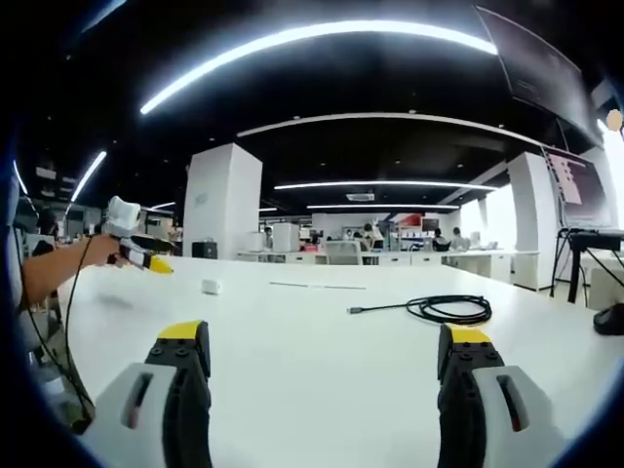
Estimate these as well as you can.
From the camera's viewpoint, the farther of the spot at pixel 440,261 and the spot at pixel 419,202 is the spot at pixel 419,202.
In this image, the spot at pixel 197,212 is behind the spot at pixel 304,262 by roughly 0.4 metres.
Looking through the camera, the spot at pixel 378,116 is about 2.5 metres away.
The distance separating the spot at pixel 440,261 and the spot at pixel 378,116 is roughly 2.2 metres.
